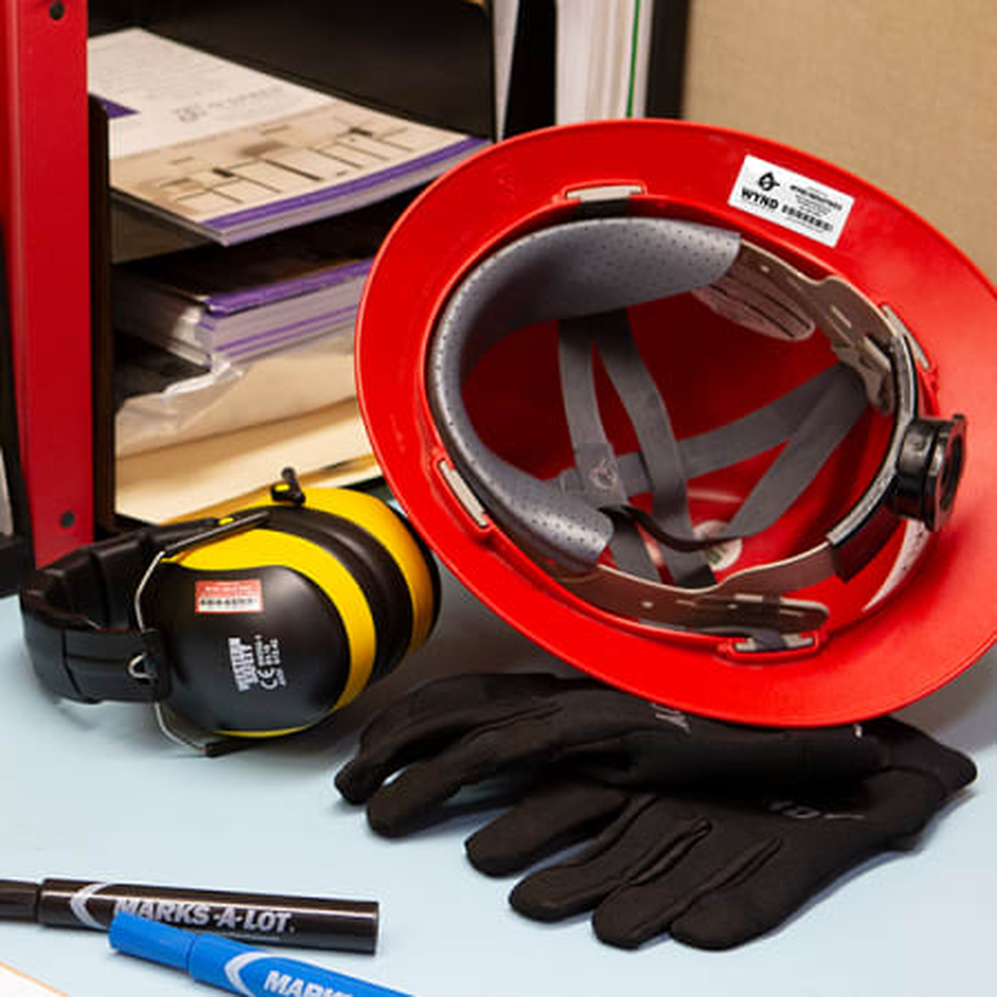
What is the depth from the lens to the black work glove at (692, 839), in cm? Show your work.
Opposite edges: (483, 872), (977, 769)
Real size across the line of sight ~ 20.3 cm
Size in the image = sqrt((977 - 483)**2 + (872 - 769)**2) = 505 px
Focal length ~ 3070 px
Distance = focal length * real size / size in the image = 3070 * 20.3 / 505 = 123.4 cm
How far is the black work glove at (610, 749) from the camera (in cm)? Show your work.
Opposite edges: (342, 800), (877, 742)
Real size across the line of sight ~ 22.1 cm
Size in the image = sqrt((877 - 342)**2 + (800 - 742)**2) = 538 px
Distance = focal length * real size / size in the image = 3070 * 22.1 / 538 = 126.1 cm
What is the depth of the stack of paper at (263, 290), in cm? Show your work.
Opposite edges: (114, 273), (413, 198)
Real size across the line of sight ~ 15.1 cm
Size in the image = sqrt((413 - 114)**2 + (273 - 198)**2) = 308 px
Distance = focal length * real size / size in the image = 3070 * 15.1 / 308 = 150.5 cm
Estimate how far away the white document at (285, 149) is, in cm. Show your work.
Opposite edges: (88, 40), (462, 160)
Real size across the line of sight ~ 19.5 cm
Size in the image = sqrt((462 - 88)**2 + (160 - 40)**2) = 393 px
Distance = focal length * real size / size in the image = 3070 * 19.5 / 393 = 152.3 cm
